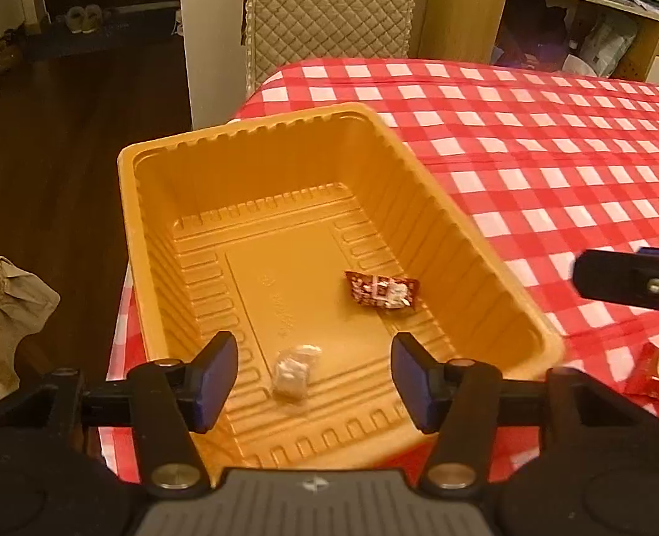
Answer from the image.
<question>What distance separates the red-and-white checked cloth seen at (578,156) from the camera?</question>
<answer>49.2 cm</answer>
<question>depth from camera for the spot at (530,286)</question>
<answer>36.6 cm</answer>
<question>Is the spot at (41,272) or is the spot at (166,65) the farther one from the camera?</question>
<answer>the spot at (166,65)</answer>
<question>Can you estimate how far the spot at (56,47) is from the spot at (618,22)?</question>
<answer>272.2 cm</answer>
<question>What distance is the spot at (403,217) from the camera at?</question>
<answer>35.9 cm</answer>
